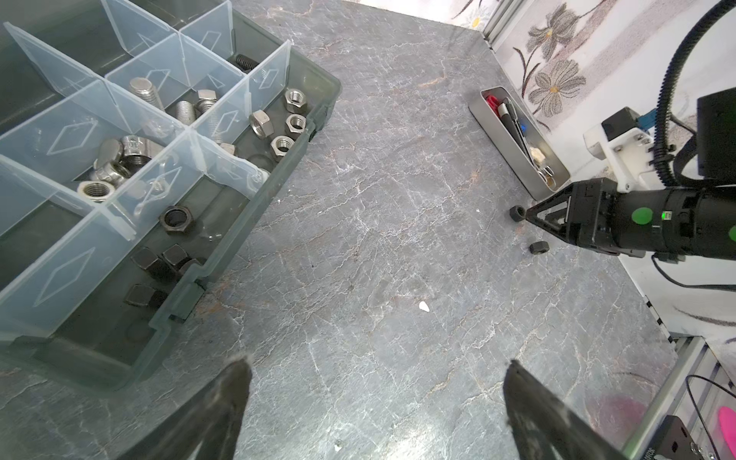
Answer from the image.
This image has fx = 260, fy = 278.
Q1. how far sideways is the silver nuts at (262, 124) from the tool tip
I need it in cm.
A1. left by 11.0 cm

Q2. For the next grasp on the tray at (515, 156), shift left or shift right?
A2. right

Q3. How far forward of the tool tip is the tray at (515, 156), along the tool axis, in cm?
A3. 36.1 cm

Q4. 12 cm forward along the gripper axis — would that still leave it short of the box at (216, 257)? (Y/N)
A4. N

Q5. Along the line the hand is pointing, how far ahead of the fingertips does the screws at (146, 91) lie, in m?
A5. 0.161 m

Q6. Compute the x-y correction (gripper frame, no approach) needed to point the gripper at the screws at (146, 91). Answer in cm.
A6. left by 17.4 cm, up by 8.7 cm

